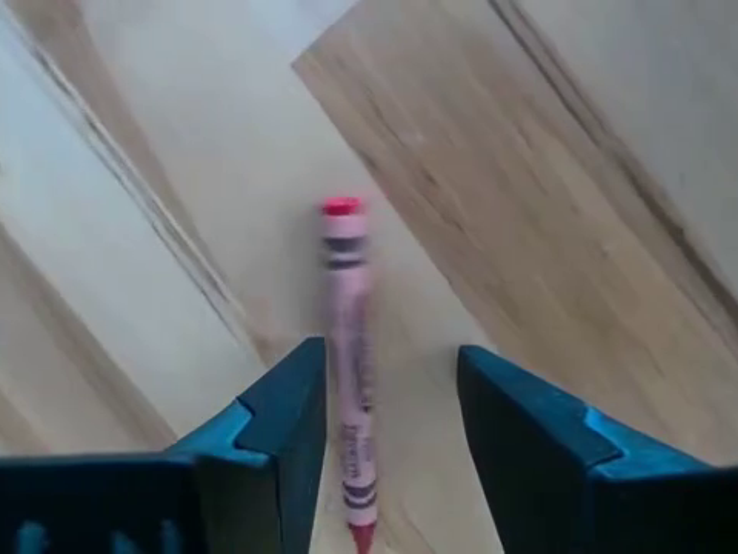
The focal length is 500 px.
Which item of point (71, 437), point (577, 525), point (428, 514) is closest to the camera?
point (577, 525)

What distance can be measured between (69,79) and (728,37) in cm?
13.0

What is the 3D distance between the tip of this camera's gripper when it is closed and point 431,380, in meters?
0.010

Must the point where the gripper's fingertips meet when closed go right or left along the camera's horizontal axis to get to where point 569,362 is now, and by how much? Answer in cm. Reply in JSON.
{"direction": "right", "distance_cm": 3.4}

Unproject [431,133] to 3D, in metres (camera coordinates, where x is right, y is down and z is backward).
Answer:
(0.012, -0.028, -0.098)

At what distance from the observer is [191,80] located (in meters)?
0.105

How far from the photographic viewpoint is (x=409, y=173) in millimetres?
101

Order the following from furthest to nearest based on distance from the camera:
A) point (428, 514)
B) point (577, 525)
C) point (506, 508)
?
point (428, 514), point (506, 508), point (577, 525)

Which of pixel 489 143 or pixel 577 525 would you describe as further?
pixel 489 143

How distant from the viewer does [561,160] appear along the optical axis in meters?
0.094

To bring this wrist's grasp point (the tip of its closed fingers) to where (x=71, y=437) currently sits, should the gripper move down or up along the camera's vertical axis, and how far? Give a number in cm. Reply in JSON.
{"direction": "down", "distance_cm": 3.0}

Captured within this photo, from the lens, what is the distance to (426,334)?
4.38 inches

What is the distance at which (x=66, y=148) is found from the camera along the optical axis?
0.117 metres

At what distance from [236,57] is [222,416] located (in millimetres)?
72

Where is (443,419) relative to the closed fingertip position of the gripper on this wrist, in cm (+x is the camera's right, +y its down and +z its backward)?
(0.9, 1.5, -0.8)

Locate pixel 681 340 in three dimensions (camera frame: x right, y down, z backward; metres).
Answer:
(0.062, 0.013, -0.100)

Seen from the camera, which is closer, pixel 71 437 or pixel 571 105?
pixel 571 105

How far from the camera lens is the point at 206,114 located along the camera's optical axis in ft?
0.349

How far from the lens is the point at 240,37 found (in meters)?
0.100

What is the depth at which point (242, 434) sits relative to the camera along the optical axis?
6.5cm

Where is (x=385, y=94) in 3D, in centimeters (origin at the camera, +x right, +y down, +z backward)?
(0.3, -3.6, -9.7)

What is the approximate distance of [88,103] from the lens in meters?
0.112

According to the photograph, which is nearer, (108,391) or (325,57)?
(325,57)

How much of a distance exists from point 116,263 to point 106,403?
0.044m

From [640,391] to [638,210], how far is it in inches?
1.52

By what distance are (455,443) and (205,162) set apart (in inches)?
3.43

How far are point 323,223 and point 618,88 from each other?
0.061 m
